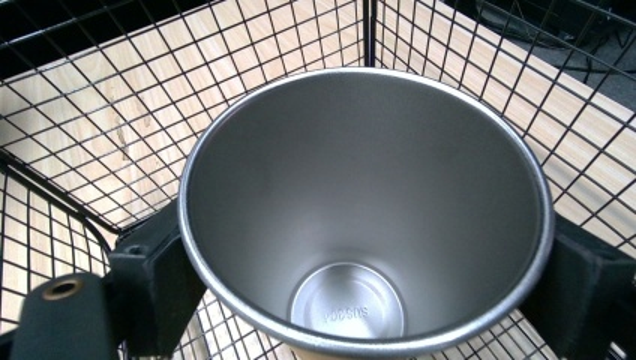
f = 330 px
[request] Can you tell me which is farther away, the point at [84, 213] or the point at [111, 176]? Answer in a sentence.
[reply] The farther one is the point at [111, 176].
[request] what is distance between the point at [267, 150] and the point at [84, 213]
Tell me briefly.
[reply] Roughly 158 mm in a straight line.
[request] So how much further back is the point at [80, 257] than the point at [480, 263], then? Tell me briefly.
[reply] About 135 mm further away.
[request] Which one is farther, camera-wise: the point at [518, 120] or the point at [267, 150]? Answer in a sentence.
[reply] The point at [518, 120] is more distant.
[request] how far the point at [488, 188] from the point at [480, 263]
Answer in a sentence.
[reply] My estimate is 20 mm.
